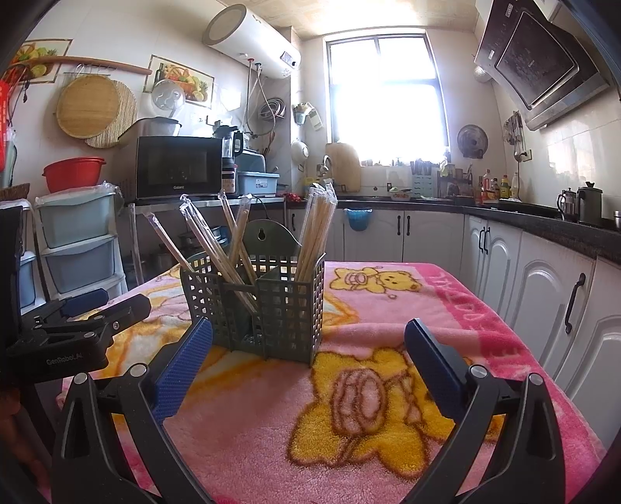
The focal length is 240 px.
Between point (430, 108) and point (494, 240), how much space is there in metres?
1.633

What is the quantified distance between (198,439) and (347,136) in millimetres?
2383

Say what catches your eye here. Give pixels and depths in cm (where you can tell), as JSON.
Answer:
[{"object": "caddy", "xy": [258, 306], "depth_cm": 25.6}, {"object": "wrapped chopsticks", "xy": [316, 233], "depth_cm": 28.4}, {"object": "blanket", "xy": [349, 407], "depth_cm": 19.0}, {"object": "black counter", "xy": [549, 227]}]

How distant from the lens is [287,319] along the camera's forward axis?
0.829ft

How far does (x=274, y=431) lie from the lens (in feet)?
0.536

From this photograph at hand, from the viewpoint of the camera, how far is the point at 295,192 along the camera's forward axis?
2.063 meters

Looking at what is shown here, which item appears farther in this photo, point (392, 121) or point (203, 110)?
point (392, 121)

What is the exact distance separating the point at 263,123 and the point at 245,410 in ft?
6.929

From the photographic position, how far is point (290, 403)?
0.651 ft

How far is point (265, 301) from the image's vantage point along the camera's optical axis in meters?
0.253

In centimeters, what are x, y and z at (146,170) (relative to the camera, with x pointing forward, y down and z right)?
(72.7, -32.9, -62.6)

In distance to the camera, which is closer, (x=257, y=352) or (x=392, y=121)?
(x=257, y=352)

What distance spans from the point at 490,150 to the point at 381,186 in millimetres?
1091

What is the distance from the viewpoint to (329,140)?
2.082 metres

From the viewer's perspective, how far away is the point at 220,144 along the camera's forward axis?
92.3 centimetres

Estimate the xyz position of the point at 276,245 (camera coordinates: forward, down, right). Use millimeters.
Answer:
(312, -13, -42)

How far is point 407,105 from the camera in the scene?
5.849ft

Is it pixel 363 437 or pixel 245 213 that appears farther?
pixel 245 213
